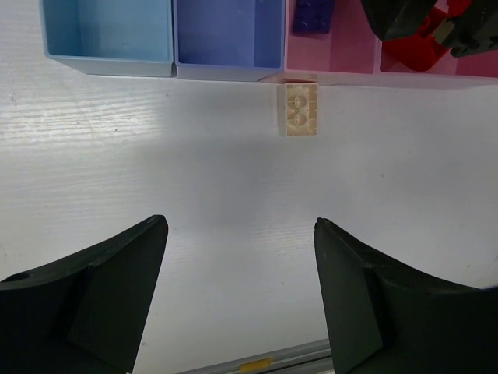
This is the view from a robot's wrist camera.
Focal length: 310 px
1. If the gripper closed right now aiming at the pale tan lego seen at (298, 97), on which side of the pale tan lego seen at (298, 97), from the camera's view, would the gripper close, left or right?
left
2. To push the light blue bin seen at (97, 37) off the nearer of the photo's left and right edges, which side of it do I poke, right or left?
right
